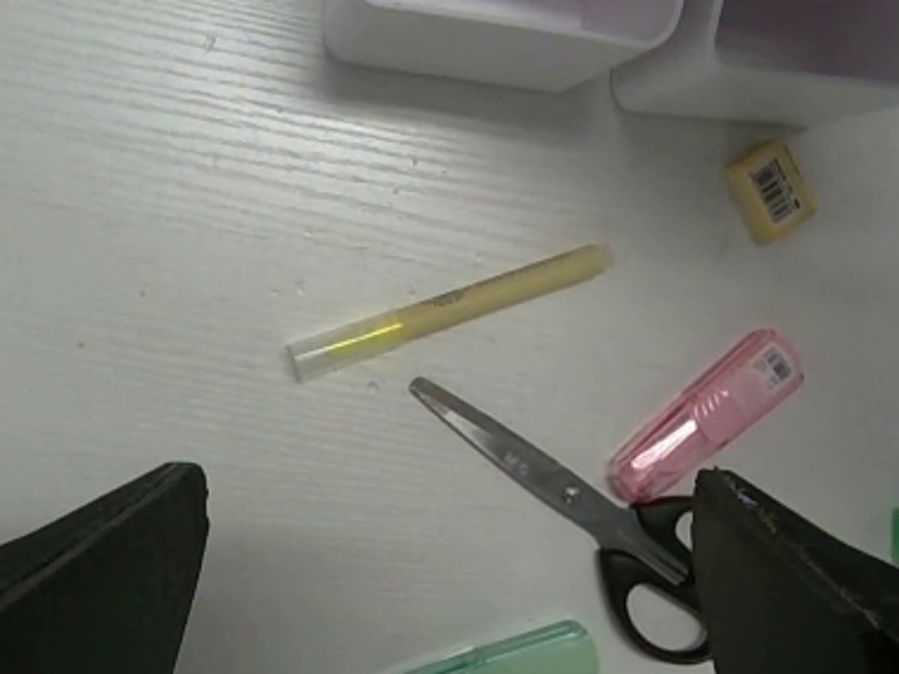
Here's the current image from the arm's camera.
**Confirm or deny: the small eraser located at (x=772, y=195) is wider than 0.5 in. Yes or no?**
yes

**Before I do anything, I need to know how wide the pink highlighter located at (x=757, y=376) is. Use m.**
0.026 m

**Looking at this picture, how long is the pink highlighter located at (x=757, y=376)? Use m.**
0.086 m

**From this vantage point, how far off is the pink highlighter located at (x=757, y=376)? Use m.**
0.351 m

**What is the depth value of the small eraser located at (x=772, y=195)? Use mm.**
346 mm

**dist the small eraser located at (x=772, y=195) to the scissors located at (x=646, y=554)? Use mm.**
142 mm

